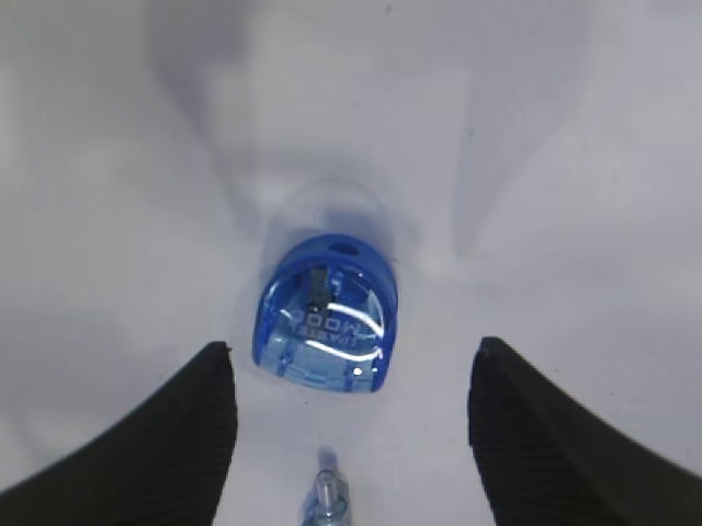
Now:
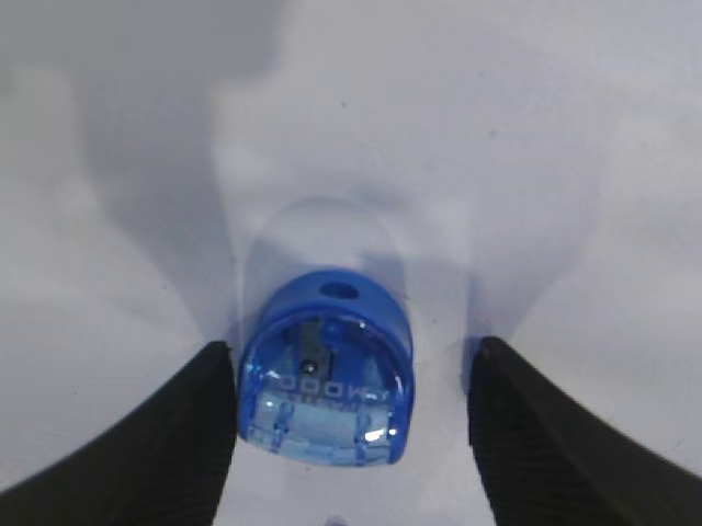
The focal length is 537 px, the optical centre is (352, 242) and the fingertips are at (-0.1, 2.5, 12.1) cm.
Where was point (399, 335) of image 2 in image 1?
[389, 287]
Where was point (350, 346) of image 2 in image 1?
[348, 291]
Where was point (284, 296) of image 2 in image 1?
[298, 251]
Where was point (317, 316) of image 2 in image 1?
[325, 265]
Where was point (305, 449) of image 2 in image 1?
[304, 377]
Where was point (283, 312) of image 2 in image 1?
[297, 261]
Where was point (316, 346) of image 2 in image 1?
[321, 291]
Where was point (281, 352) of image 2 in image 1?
[292, 294]
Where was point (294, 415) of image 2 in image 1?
[297, 350]
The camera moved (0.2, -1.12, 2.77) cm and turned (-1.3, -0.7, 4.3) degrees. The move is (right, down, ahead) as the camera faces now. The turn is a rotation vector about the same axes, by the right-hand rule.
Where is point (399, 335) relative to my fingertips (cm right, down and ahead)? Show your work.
Same point in image 1: (389, 287)
Lens distortion: small
Corrected for the turn = (389, 287) rotated by (1.3, 0.7, -4.3) degrees = (398, 272)
Disparity in y = 272 - 335 = -63 px
Pixels from centre = 272 - 242 = 30 px
Depth = (focal length * move down - pixels from centre * move ahead) / disparity = (537 * (-1.12) - 30 * 2.77) / (-63) = (-601.44 - 83.1) / (-63) = -684.54 / (-63) = 10.9 cm
Right of the camera = (x - centre x) * depth / focal length = (399 - 352) * 10.9 / 537 = 1.0 cm
Down from the camera = (y - centre y) * depth / focal length = (335 - 242) * 10.9 / 537 = 1.9 cm
From the fingertips = (right, down, depth) - fingertips = (1.0, 1.9, 10.9) - (-0.1, 2.5, 12.1) = (1.1, -0.6, -1.2) cm
Would the fingertips close on that exact spot? maybe
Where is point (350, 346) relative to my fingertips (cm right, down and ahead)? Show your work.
Same point in image 1: (348, 291)
Lens distortion: small
Corrected for the turn = (348, 291) rotated by (1.3, 0.7, -4.3) degrees = (358, 279)
Disparity in y = 279 - 346 = -67 px
Pixels from centre = 279 - 242 = 37 px
Depth = (focal length * move down - pixels from centre * move ahead) / disparity = (537 * (-1.12) - 37 * 2.77) / (-67) = (-601.44 - 102.49) / (-67) = -703.93 / (-67) = 10.5 cm
Right of the camera = (x - centre x) * depth / focal length = (350 - 352) * 10.5 / 537 = 0.0 cm
Down from the camera = (y - centre y) * depth / focal length = (346 - 242) * 10.5 / 537 = 2.0 cm
From the fingertips = (right, down, depth) - fingertips = (0.0, 2.0, 10.5) - (-0.1, 2.5, 12.1) = (0.1, -0.5, -1.6) cm
Would the fingertips close on that exact spot? maybe
